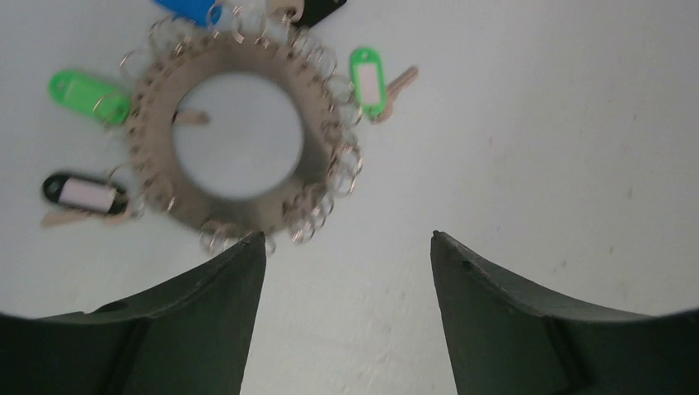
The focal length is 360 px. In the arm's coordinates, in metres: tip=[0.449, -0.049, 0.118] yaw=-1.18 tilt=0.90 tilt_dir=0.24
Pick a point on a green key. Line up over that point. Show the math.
Green key: at (91, 96)
Going straight down, the gripper lands at: (321, 227)
Offset right in the image ≈ -0.147 m
Offset up in the image ≈ 0.084 m
Image right, in the arm's axes = (cos(yaw), sin(yaw)) = (cos(-1.18), sin(-1.18)) = (0.381, -0.925)
Image up, in the arm's axes = (-sin(yaw), cos(yaw)) = (0.925, 0.381)
Move = offset right * image right + offset up * image up = -0.147 * (0.381, -0.925) + 0.084 * (0.925, 0.381) = (0.022, 0.168) m
New position = tip + move = (0.449, -0.049) + (0.022, 0.168) = (0.471, 0.119) m
Distance to move = sqrt(0.022^2 + 0.168^2) = 0.169 m
Lined up already (within 0.02 m)? 0.169 >= 0.02, so no
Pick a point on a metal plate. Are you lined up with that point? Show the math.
Metal plate: at (209, 57)
Going straight down, the gripper lands at: (321, 227)
Offset right in the image ≈ -0.076 m
Offset up in the image ≈ 0.115 m
Image right, in the arm's axes = (cos(yaw), sin(yaw)) = (cos(-1.18), sin(-1.18)) = (0.381, -0.925)
Image up, in the arm's axes = (-sin(yaw), cos(yaw)) = (0.925, 0.381)
Move = offset right * image right + offset up * image up = -0.076 * (0.381, -0.925) + 0.115 * (0.925, 0.381) = (0.077, 0.114) m
New position = tip + move = (0.449, -0.049) + (0.077, 0.114) = (0.526, 0.065) m
Distance to move = sqrt(0.077^2 + 0.114^2) = 0.138 m
Lined up (within 0.02 m)? 0.138 >= 0.02, so no
